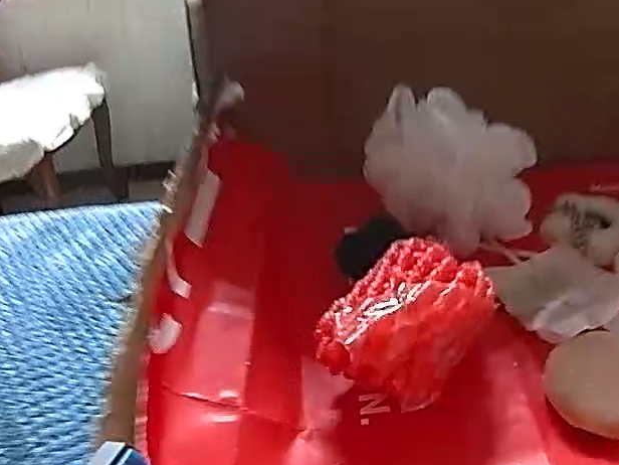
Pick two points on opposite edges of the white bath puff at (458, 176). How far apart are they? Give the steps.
True size ≈ 9.2 cm
Opposite edges: (372, 129), (529, 216)
Size in pixels = √((529 − 372)² + (216 − 129)²) = 179 px
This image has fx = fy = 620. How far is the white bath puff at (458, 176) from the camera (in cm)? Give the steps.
Depth = focal length × true size ÷ size in pixels = 620 × 9.2 ÷ 179 = 31.9 cm
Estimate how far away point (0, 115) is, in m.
1.297
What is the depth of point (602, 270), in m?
0.292
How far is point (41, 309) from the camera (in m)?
0.289
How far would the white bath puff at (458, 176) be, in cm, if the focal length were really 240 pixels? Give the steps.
Depth = focal length × true size ÷ size in pixels = 240 × 9.2 ÷ 179 = 12.3 cm
